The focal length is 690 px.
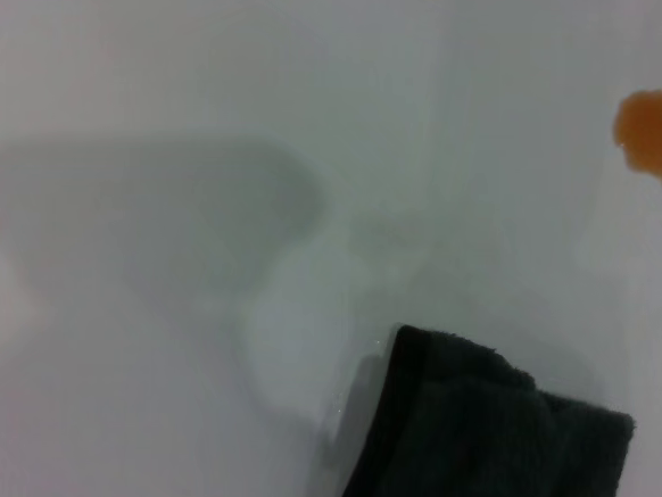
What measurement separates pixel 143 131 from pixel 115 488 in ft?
0.380

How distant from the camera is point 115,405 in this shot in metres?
0.225

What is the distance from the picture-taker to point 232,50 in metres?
0.238

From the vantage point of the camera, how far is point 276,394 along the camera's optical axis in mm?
234

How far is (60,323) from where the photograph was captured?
8.83 inches

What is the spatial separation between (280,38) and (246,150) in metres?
0.042

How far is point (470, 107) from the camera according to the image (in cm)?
24.7

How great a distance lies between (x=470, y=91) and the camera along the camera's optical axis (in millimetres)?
248

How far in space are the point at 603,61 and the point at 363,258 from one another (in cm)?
11.5

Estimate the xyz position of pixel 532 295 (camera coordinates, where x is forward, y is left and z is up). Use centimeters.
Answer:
(25.1, -7.3, -1.7)

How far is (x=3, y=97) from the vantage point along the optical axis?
8.91 inches

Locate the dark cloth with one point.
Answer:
(480,437)

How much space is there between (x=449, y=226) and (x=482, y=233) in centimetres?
1.3

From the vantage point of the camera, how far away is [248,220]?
9.15 inches

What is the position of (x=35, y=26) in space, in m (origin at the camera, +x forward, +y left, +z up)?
(0.230, 0.097, 0.073)
